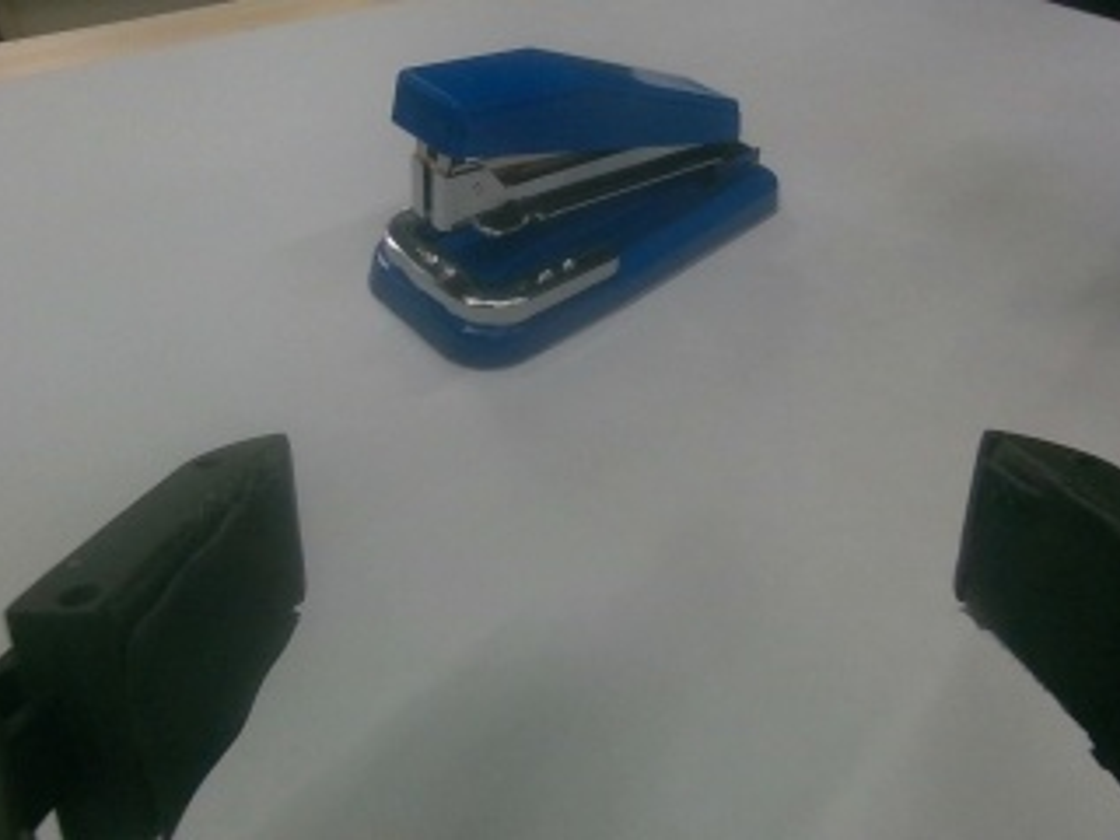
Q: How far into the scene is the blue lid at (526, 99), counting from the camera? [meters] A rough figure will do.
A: 0.17 meters
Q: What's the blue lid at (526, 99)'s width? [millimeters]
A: 25 millimeters
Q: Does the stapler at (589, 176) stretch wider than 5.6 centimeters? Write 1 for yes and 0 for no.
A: 1
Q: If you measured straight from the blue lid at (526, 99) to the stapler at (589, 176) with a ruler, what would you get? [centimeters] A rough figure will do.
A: 4 centimeters
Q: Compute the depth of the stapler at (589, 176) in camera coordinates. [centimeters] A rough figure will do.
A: 21 centimeters
